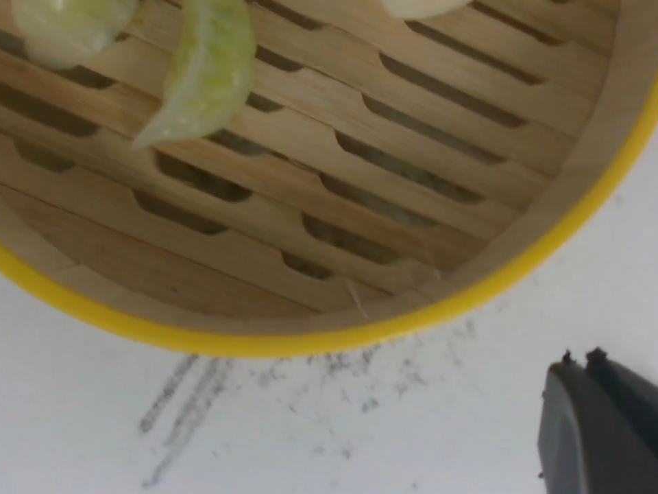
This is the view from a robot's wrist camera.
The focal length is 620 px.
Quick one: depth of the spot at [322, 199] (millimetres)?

It's roughly 196 millimetres from the lens.

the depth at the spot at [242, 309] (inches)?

The spot at [242, 309] sits about 8 inches away.

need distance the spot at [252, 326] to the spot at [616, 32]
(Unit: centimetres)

roughly 14 centimetres

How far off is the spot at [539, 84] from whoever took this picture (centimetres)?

About 19 centimetres from the camera.

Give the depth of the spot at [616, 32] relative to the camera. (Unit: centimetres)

Estimated at 18 centimetres.

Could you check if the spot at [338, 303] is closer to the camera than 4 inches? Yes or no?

no

